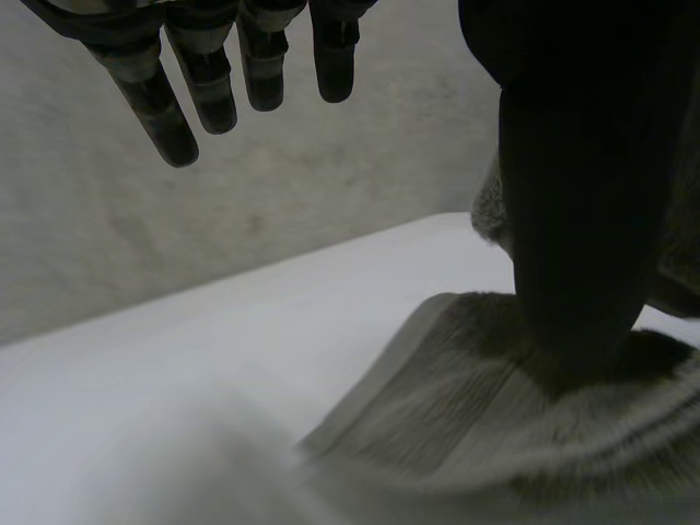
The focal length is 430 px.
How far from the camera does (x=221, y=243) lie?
657mm

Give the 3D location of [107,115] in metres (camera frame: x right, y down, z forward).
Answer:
(-0.313, -0.194, 0.548)

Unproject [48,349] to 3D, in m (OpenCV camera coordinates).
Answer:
(-0.337, 0.093, 0.474)

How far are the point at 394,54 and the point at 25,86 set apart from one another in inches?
23.77

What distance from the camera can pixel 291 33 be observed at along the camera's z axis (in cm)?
69.2

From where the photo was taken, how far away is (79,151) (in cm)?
53.3

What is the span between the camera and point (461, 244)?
25.45 inches

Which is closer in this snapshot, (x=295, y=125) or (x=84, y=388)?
(x=84, y=388)

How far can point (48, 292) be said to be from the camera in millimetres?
529

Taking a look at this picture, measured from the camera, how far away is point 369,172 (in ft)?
2.690

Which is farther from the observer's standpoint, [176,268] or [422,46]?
[422,46]

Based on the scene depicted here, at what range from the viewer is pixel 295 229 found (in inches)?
28.89

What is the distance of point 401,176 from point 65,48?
581 millimetres

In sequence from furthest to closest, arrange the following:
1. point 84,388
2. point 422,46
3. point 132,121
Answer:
point 422,46, point 132,121, point 84,388

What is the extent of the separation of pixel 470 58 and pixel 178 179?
0.716m

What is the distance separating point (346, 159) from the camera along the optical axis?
784 mm

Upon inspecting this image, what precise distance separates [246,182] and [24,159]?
28.0 centimetres

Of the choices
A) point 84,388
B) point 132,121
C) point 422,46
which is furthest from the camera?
point 422,46

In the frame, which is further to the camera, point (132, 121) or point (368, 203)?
point (368, 203)

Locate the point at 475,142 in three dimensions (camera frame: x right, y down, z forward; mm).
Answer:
(291, -290, 1005)

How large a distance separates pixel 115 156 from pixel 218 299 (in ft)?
0.756

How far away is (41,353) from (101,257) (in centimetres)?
14.5

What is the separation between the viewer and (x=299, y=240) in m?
0.740
